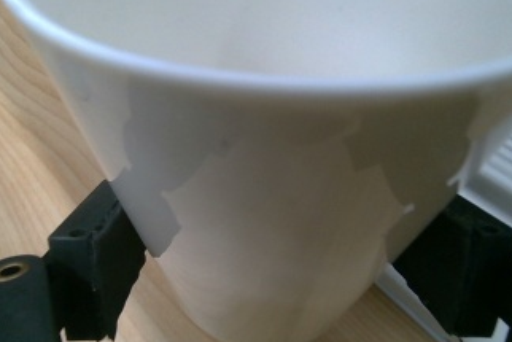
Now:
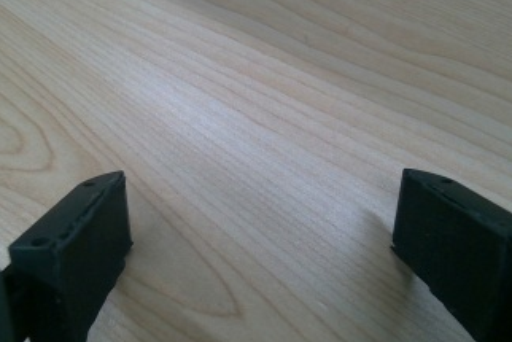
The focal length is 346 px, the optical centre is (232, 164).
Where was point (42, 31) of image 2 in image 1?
out of view
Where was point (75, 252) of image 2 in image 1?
on the gripper
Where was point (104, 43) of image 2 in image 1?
out of view
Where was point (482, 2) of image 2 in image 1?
out of view
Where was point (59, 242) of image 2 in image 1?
on the gripper
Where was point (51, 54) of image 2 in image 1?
out of view
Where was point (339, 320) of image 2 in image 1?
out of view
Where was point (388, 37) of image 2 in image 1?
out of view
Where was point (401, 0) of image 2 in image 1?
out of view
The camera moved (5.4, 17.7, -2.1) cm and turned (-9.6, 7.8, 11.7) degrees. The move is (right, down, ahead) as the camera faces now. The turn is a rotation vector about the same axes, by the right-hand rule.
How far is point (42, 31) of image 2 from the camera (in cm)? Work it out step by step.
Same point in image 1: out of view, so can't triangulate
Estimated depth ≈ 14.5 cm
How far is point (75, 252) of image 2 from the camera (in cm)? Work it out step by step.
Same point in image 1: it moves with the camera, so can't triangulate
Estimated depth ≈ 6.3 cm
